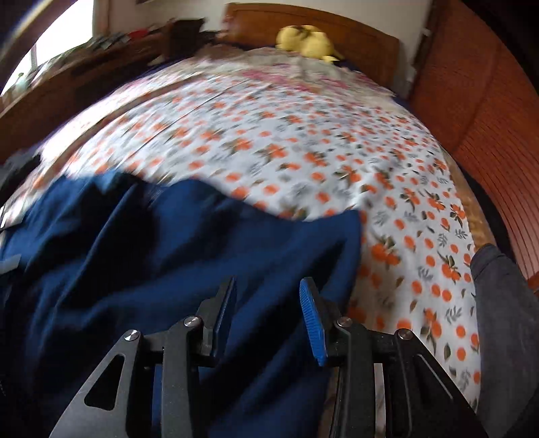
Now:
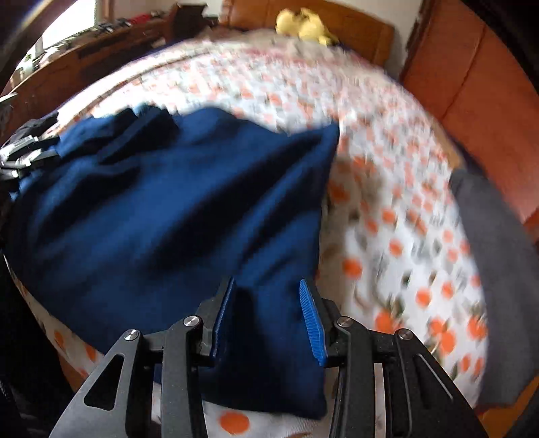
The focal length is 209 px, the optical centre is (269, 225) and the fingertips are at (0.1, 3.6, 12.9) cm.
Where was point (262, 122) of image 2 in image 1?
[261, 201]
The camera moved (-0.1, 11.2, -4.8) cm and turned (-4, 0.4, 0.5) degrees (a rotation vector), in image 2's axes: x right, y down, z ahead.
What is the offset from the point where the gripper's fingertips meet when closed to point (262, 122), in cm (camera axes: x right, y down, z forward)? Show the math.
Match in image 1: (261, 201)
Lens distortion: too large to triangulate
Depth by eye ≈ 30.5 cm
Right of the camera ≈ -1.1 cm
Down from the camera ≈ -16.4 cm
From the fingertips = (right, down, depth) - fingertips = (-1.1, -16.4, 30.5) - (0.1, 3.6, 12.9) = (-1.2, -20.0, 17.6) cm
Between the fingers? no
